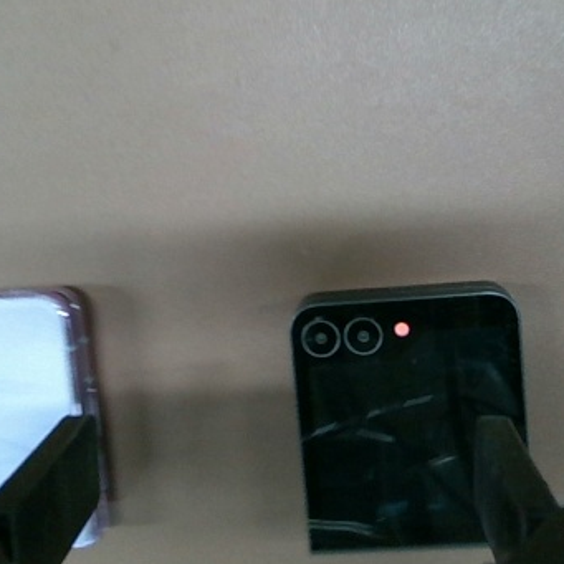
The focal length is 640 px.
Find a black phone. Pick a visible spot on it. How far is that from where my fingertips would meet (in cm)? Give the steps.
Where the fingertips would meet: at (287, 431), depth ≈ 16.4 cm
Black phone: at (397, 364), depth ≈ 20.0 cm
Forward = object depth - fingertip depth = 20.0 - 16.4 = 3.6 cm
Right of the fingertips ≈ 3.2 cm
Down from the fingertips ≈ -0.7 cm
Distance = sqrt(forward^2 + right^2 + down^2) = sqrt(3.6^2 + 3.2^2 + (-0.7)^2) = 4.9 cm
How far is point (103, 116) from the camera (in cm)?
21.3
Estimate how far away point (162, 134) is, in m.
0.212
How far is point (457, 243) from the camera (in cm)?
20.9
